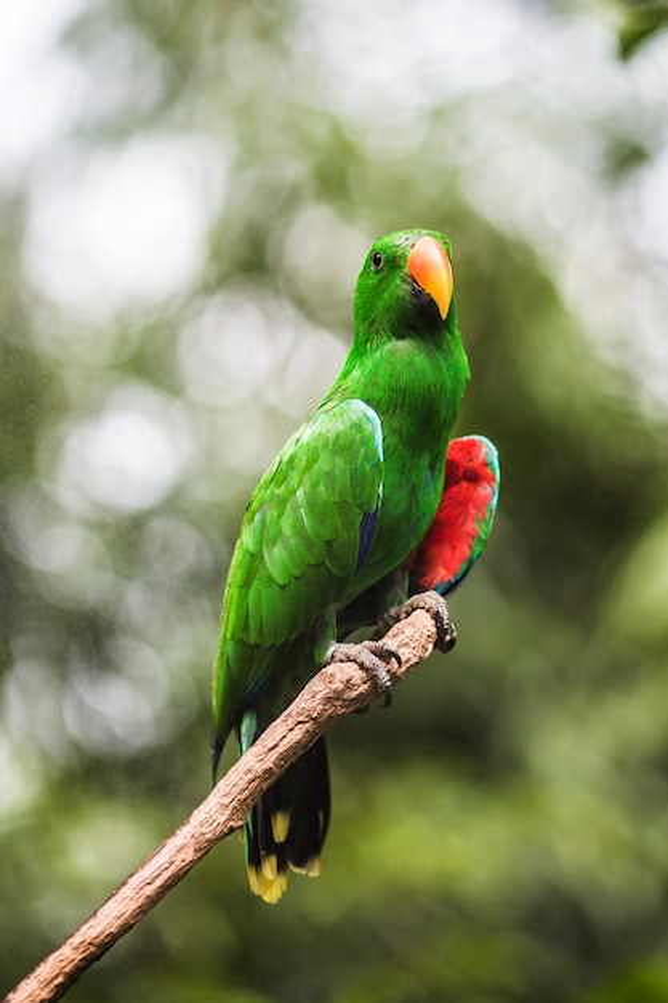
I'd like to know the distance between the point at column 242, row 350 and the green parrot seen at column 337, row 532. Tell me briefly.
Estimated: 28.6 cm.
I'd like to know the distance between the point at column 277, row 813 and the point at column 527, row 447. Tell me briefly.
Estimated: 34.7 cm.
Is it the case that the point at column 277, row 813 is closer to the camera than the point at column 242, row 350?
yep
Is the green parrot seen at column 337, row 532 out past 180 cm from the camera?
nope
What's the z-distance of the point at column 72, row 162 from the camera? Tell me briefly.
Maybe 101.7 cm.
I want to know how far the point at column 527, row 447 is from the camera. Tell me briefly.
The depth is 104.1 cm.
